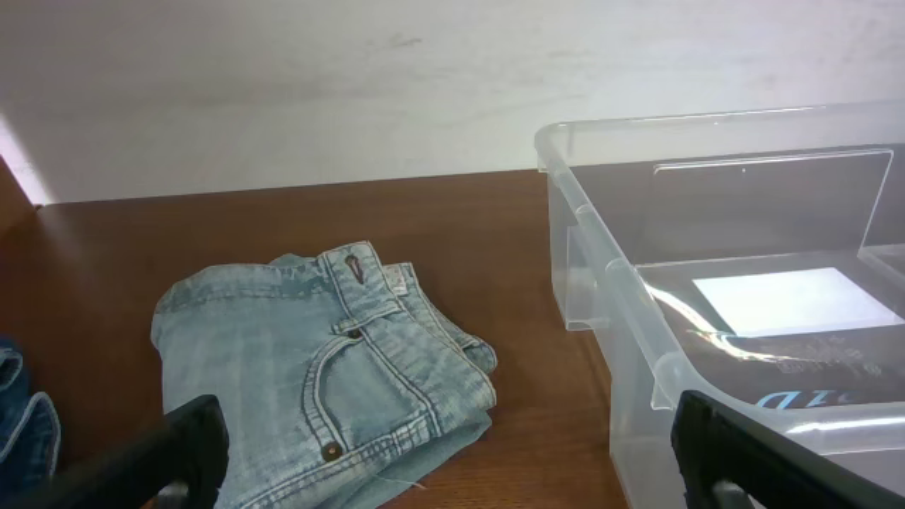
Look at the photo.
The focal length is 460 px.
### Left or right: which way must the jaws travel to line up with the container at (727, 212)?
right

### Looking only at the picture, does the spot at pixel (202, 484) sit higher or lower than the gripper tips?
lower

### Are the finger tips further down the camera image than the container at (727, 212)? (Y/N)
Y

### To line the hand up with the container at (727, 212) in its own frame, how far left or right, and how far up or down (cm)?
right: 22.8 centimeters and down: 6.3 centimeters

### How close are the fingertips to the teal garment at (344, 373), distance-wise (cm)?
approx. 20.8 centimeters

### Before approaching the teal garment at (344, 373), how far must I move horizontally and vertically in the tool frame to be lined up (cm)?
left: 6.8 centimeters and down: 12.1 centimeters

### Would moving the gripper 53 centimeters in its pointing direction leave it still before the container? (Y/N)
N

